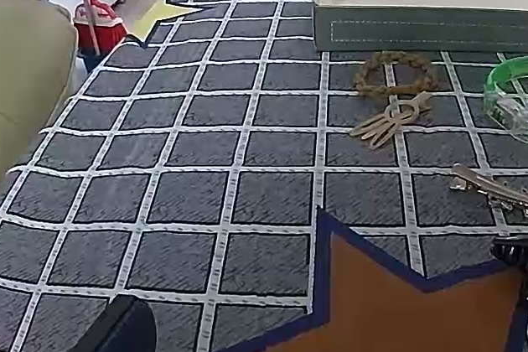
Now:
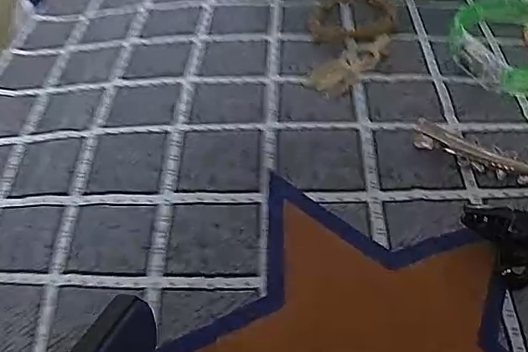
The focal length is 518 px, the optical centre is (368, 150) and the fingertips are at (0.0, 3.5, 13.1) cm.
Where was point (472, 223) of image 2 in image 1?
[500, 254]
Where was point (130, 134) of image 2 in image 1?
[191, 173]
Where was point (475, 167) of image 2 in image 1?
[504, 206]
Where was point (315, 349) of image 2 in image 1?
out of view
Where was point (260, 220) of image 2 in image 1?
[309, 249]
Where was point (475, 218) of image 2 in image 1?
[503, 248]
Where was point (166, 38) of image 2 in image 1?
[223, 90]
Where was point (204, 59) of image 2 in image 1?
[258, 110]
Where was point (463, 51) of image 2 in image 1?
[496, 105]
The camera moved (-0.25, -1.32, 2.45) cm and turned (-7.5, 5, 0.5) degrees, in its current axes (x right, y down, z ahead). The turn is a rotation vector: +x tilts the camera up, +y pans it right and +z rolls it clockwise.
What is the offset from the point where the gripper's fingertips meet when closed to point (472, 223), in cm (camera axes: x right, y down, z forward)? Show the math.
Same point in image 1: (500, 254)
Lens distortion: small
With the camera's turn undone = (500, 254) rotated by (7.5, -5, -0.5) degrees = (451, 183)
Parallax in y = 183 - 223 = -40 px
Pixels from centre = 183 - 150 = 33 px
Depth = (focal length · move down - pixels from centre · move ahead) / parallax = (518 · (-1.32) - 33 · 2.45) / (-40) = (-683.76 - 80.85) / (-40) = -764.61 / (-40) = 19.1 cm
Right of the camera = (x - centre x) · depth / focal length = (472 - 368) · 19.1 / 518 = 3.8 cm
Down from the camera = (y - centre y) · depth / focal length = (223 - 150) · 19.1 / 518 = 2.7 cm
Offset = (right, down, depth) - fingertips = (3.8, 2.7, 19.1) - (0.0, 3.5, 13.1) = (3.8, -0.8, 6.0) cm
Is that point where the fingertips would close? no
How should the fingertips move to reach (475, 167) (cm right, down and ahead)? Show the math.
Same point in image 1: (504, 206)
Lens distortion: small
With the camera's turn undone = (504, 206) rotated by (7.5, -5, -0.5) degrees = (456, 137)
Parallax in y = 137 - 167 = -30 px
Pixels from centre = 137 - 150 = -13 px
Depth = (focal length · move down - pixels from centre · move ahead) / parallax = (518 · (-1.32) - (-13) · 2.45) / (-30) = (-683.76 - (-31.85)) / (-30) = -651.91 / (-30) = 21.7 cm
Right of the camera = (x - centre x) · depth / focal length = (475 - 368) · 21.7 / 518 = 4.5 cm
Down from the camera = (y - centre y) · depth / focal length = (167 - 150) · 21.7 / 518 = 0.7 cm
Offset = (right, down, depth) - fingertips = (4.5, 0.7, 21.7) - (0.0, 3.5, 13.1) = (4.5, -2.8, 8.6) cm
Is that point where the fingertips would close? no
